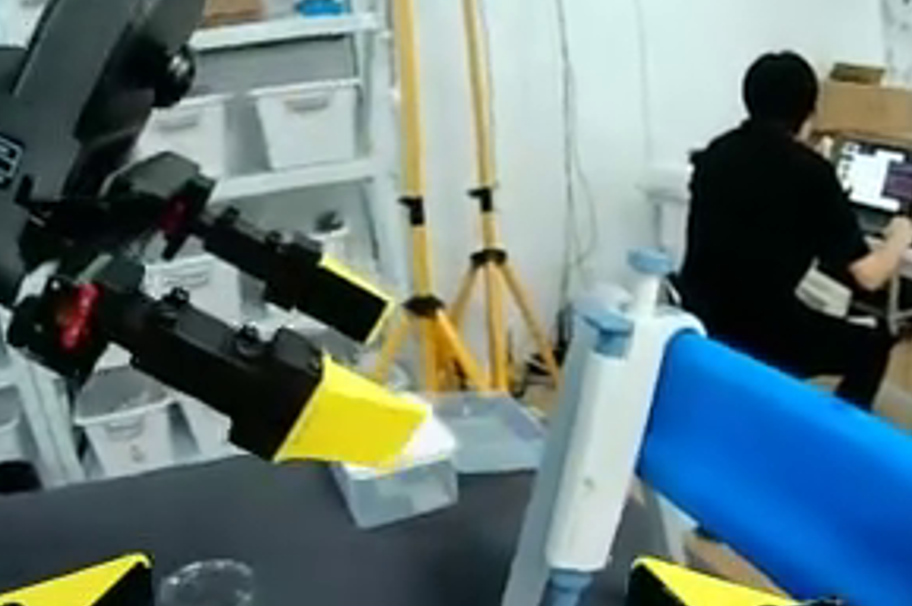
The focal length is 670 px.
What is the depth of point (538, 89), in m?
2.436
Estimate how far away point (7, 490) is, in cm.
169.0
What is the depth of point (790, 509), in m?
0.198
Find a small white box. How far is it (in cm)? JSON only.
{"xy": [307, 118], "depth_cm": 175.1}
